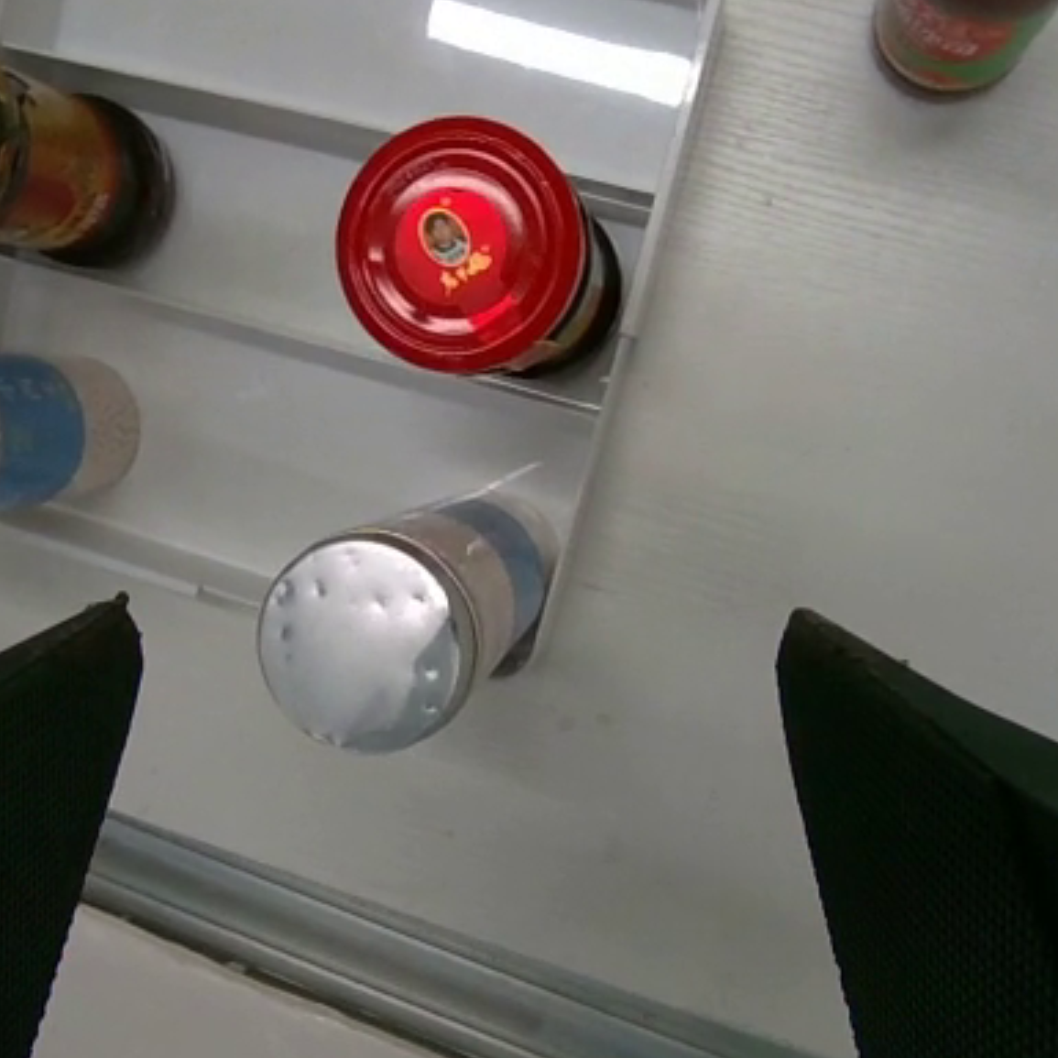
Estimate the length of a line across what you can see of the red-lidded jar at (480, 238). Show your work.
Real span ≈ 6.5 cm
Endpoints: (480, 119), (480, 372)
Apparent span = 372 - 119 = 253 px
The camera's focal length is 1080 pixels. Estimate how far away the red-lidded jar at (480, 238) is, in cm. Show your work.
Distance from the camera = focal length * real span / apparent span = 1080 * 6.5 / 253 = 27.7 cm
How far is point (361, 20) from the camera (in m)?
0.414
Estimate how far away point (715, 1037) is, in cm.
43.0
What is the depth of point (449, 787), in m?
0.441
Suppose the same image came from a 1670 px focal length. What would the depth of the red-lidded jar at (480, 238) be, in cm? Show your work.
Distance from the camera = focal length * real span / apparent span = 1670 * 6.5 / 253 = 42.9 cm
